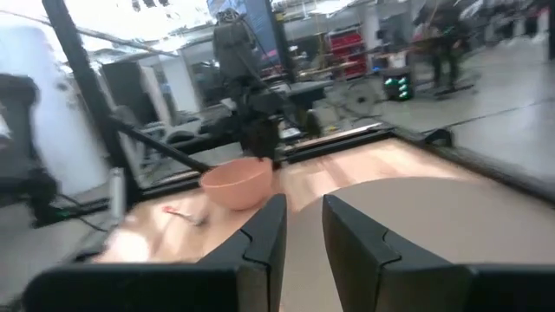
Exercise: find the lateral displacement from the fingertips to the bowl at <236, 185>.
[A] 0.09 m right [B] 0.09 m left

[B]

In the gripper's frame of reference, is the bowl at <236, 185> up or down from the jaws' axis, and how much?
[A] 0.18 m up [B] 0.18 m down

[B]

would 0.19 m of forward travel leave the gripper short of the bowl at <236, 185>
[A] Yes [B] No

[A]

